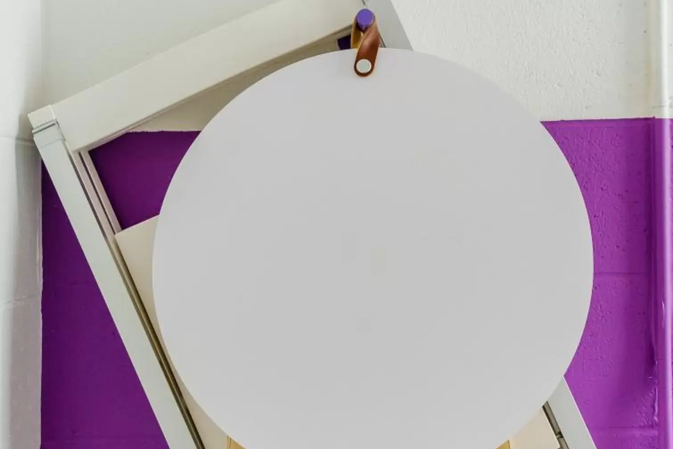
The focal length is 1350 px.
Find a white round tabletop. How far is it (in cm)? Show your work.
Pixel: (373, 268)
Opposite edges: (169, 352), (573, 184)
Size in the image = √((573 - 169)² + (352 - 184)²) = 438 px
Actual size ≈ 47.7 cm
Depth = focal length · actual size / size in the image = 1350 · 47.7 / 438 = 147.0 cm
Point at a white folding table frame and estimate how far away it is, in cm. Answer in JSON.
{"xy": [99, 239], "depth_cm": 157.3}
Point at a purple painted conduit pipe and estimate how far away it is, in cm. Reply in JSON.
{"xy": [663, 292], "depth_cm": 169.5}
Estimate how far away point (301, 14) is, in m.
1.570
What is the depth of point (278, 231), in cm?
146.4
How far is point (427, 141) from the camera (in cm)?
146.5
